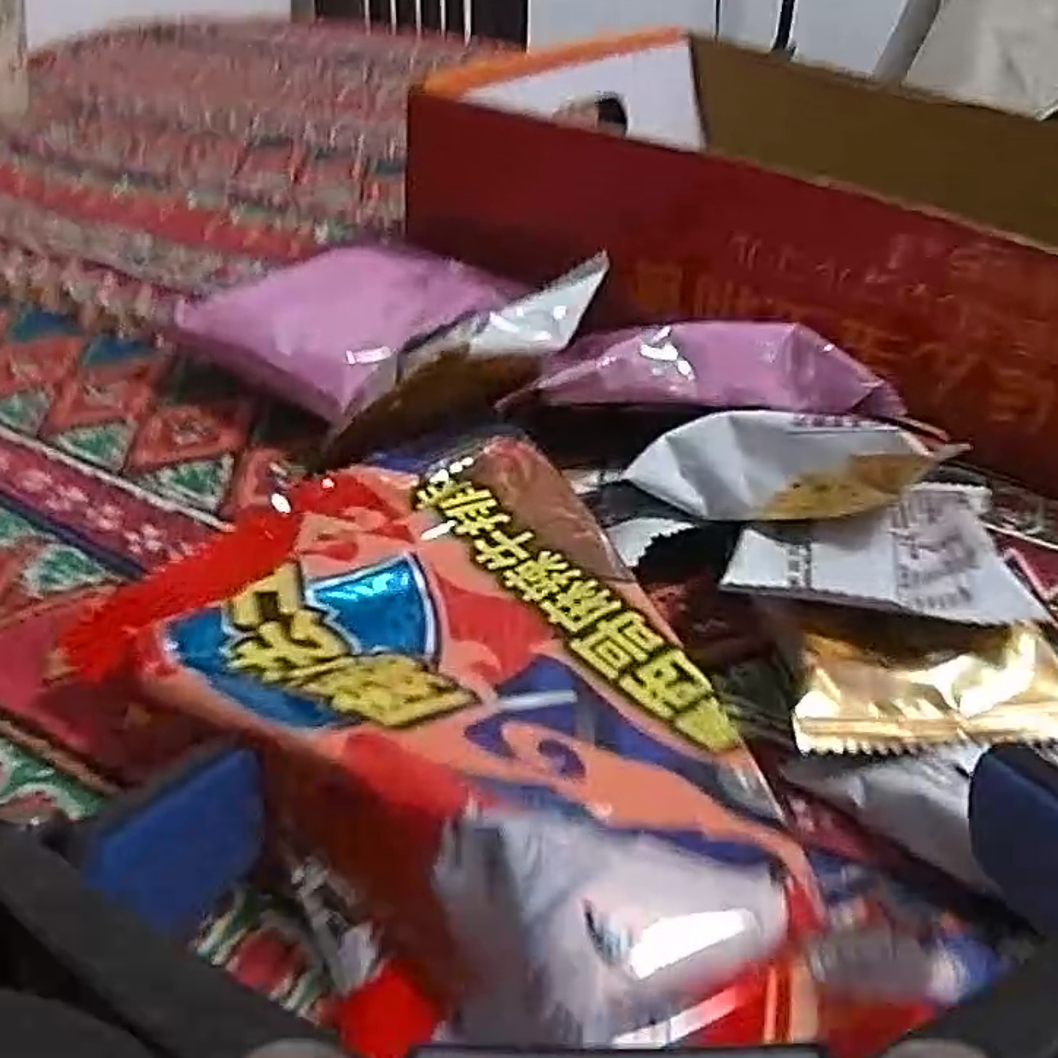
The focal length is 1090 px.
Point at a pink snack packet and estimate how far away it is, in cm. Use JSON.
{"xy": [694, 366], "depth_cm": 24.7}
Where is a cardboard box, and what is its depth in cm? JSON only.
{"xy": [897, 219], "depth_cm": 27.8}
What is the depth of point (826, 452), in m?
0.227
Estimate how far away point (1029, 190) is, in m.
0.463
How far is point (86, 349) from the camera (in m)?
0.304
